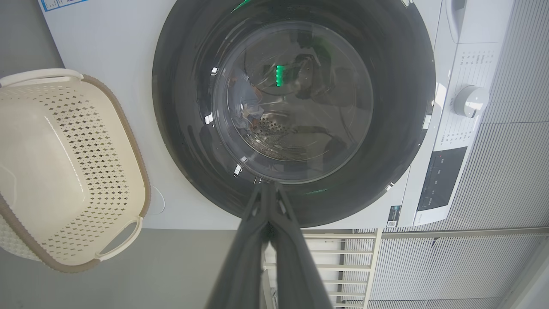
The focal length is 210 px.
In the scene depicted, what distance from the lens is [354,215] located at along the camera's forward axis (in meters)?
0.510

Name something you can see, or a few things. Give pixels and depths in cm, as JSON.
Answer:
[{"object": "door", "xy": [385, 128], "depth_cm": 37.7}, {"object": "knob", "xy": [470, 101], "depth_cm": 37.4}]

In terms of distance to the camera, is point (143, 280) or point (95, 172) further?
point (143, 280)

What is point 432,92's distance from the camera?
0.347m

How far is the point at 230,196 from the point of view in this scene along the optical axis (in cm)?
46.0

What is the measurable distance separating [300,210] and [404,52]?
0.343 metres

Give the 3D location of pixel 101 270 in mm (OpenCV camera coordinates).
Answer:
(-429, 257, 491)

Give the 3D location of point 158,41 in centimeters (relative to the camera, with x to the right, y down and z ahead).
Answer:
(-19.6, -20.6, 33.5)

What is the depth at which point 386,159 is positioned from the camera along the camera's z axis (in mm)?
393

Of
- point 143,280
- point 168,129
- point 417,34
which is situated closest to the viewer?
point 417,34

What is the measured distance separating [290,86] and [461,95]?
322mm

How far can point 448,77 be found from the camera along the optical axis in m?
0.373

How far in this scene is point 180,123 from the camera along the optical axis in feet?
1.283

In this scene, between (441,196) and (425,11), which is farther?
(441,196)

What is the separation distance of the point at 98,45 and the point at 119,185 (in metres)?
0.288

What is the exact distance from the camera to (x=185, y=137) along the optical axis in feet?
1.319

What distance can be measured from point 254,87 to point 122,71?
0.263 metres

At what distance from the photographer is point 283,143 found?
446mm
